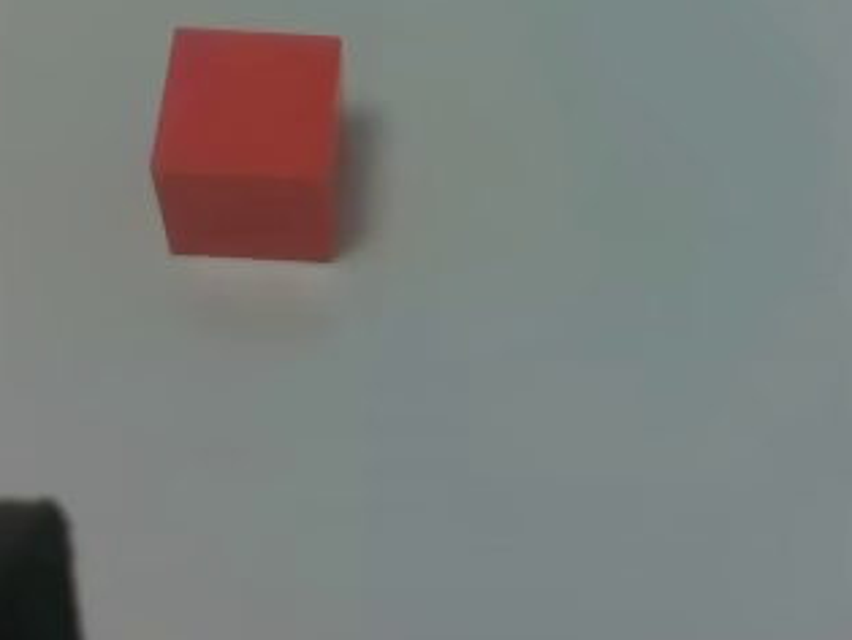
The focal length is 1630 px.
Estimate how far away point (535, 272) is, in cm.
39.8
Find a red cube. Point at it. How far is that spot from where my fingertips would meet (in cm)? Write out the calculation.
Where the fingertips would meet: at (527, 573), depth ~ 12.0 cm
Red cube: at (242, 164), depth ~ 37.3 cm
Forward = object depth - fingertip depth = 37.3 - 12.0 = 25.3 cm
Right of the fingertips ~ -5.5 cm
Down from the fingertips ~ -2.8 cm
Straight-line distance = sqrt(forward**2 + right**2 + down**2) = sqrt(25.3**2 + (-5.5)**2 + (-2.8)**2) = 26.0 cm
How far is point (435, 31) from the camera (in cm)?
44.1
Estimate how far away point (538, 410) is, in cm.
37.6
